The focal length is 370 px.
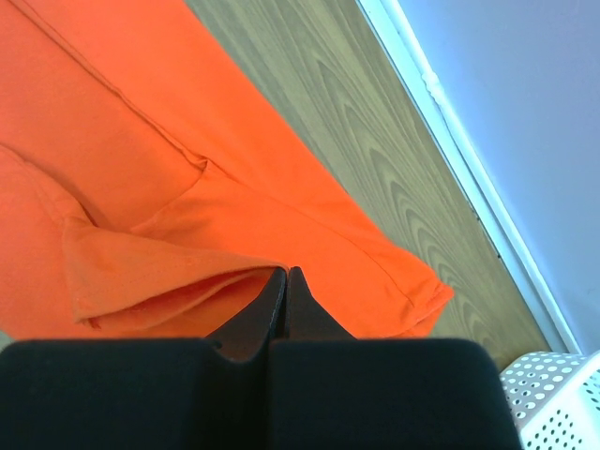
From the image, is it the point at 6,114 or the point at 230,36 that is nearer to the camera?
the point at 6,114

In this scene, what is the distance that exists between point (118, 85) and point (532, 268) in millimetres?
423

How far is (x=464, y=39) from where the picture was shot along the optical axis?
32.7 centimetres

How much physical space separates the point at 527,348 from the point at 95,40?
473 millimetres

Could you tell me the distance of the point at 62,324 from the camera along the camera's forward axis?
0.814 feet

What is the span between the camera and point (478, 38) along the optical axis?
31.7 centimetres

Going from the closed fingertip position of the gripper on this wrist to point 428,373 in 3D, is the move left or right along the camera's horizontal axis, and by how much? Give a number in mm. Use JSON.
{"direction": "right", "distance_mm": 16}

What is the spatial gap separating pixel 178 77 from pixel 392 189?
20.3 cm

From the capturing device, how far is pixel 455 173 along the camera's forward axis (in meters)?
0.374

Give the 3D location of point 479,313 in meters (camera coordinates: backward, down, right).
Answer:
(-0.360, 0.084, 0.174)

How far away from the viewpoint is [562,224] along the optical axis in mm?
344

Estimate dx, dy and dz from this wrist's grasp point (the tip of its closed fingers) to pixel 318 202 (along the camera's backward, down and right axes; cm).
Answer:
(-15.8, -4.0, 1.9)

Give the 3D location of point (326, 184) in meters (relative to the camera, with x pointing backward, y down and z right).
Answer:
(-0.312, -0.037, 0.021)

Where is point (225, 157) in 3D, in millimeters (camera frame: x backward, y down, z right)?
(-282, -53, -58)

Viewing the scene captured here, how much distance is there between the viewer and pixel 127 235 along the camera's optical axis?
0.812 feet

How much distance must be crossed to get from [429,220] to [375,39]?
17.8 cm

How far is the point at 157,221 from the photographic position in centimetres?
27.1

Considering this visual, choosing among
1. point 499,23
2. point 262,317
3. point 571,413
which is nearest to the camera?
point 262,317

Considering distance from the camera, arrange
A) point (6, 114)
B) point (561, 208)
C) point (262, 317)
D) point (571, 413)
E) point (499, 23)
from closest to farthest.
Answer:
point (262, 317) < point (6, 114) < point (499, 23) < point (561, 208) < point (571, 413)

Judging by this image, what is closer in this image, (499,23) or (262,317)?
(262,317)

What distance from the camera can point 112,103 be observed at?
0.270m

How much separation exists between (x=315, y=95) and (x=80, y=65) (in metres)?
0.182

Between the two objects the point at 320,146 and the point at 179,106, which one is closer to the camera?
the point at 179,106

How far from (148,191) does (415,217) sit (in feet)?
0.761

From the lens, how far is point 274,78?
312mm

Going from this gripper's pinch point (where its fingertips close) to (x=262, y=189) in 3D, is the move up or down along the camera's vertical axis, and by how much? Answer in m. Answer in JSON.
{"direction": "up", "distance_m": 0.049}

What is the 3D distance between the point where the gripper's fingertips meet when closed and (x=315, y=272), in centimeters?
15.2
